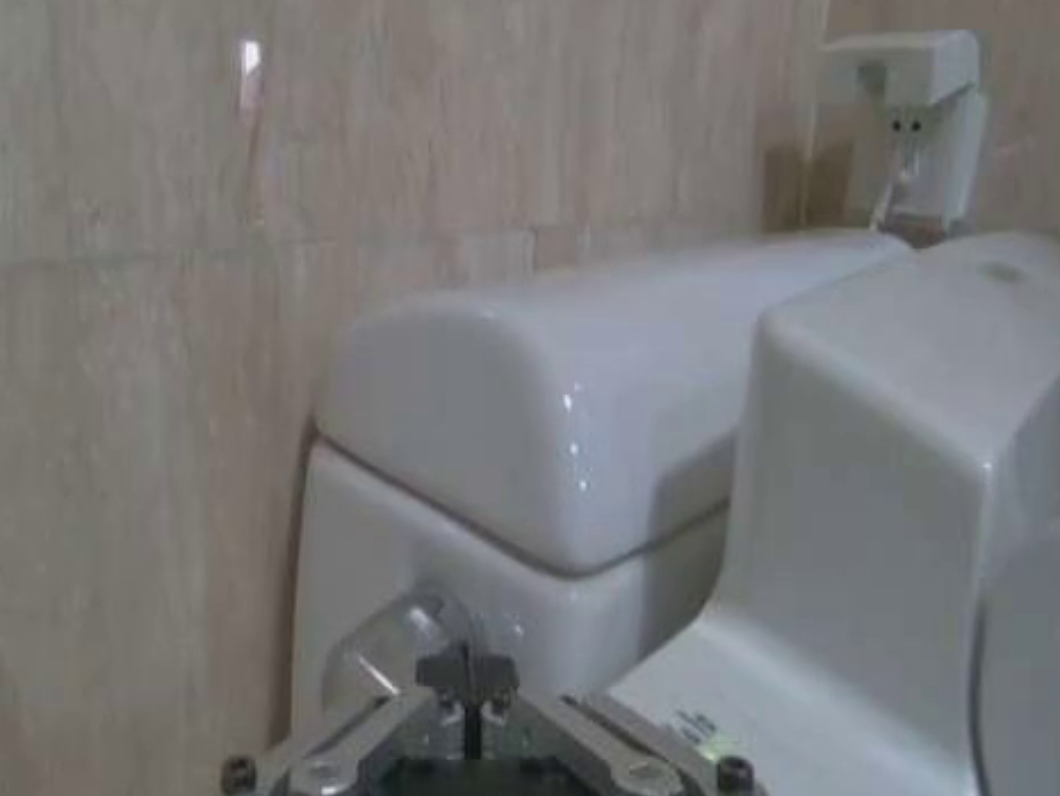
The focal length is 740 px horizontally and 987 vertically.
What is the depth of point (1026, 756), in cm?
18.8
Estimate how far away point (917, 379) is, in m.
0.21
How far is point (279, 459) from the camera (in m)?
0.36
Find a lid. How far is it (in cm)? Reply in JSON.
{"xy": [561, 407], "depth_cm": 25.5}
